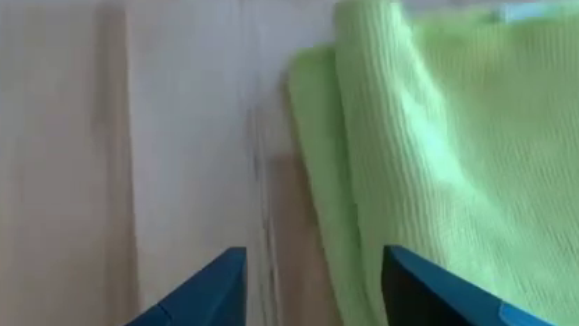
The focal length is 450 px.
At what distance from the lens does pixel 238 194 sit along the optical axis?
149 millimetres

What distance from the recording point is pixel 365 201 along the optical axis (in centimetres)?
14.1

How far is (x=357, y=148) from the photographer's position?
0.144 m

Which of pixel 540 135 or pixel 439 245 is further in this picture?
pixel 540 135

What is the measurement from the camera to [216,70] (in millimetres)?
156

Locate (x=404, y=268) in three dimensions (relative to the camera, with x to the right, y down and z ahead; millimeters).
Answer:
(23, 21, 91)

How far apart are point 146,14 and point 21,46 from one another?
4.2cm

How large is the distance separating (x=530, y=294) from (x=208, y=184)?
115mm

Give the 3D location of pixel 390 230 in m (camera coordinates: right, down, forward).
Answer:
(0.030, 0.020, 0.135)

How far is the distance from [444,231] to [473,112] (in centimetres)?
5.2

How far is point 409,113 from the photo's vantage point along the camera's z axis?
0.480 ft

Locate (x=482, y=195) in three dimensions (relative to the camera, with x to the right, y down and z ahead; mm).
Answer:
(67, 11, 158)

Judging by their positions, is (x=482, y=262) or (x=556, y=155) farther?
(x=556, y=155)

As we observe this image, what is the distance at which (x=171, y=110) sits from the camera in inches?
5.92

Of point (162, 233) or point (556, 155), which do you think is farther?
point (556, 155)

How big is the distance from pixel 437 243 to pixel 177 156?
8.6cm

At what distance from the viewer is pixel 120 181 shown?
0.142 meters

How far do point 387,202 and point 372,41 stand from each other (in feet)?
0.178

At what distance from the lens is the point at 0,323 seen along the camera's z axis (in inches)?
4.99

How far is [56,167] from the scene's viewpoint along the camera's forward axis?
139 millimetres

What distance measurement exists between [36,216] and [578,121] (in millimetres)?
192
